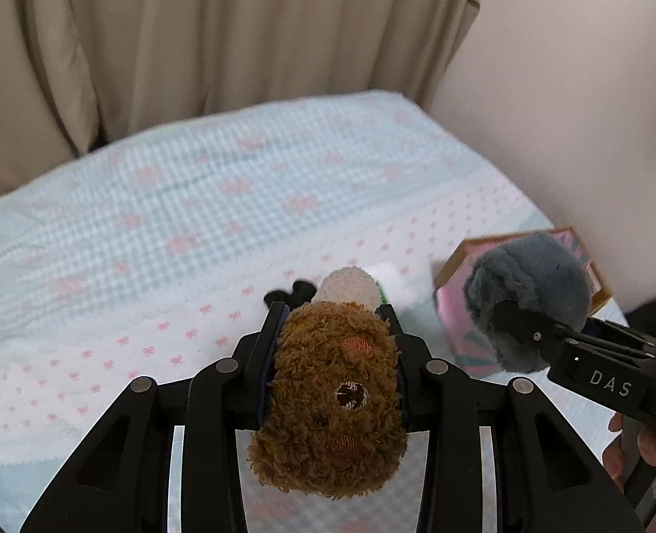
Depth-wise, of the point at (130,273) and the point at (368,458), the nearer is the point at (368,458).
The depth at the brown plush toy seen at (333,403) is 7.9 centimetres.
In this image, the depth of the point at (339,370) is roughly 8.5 centimetres.
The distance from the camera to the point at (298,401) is 8.0 centimetres.
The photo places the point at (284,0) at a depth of 47.4 centimetres.
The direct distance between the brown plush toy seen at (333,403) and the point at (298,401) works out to 1.0 centimetres.
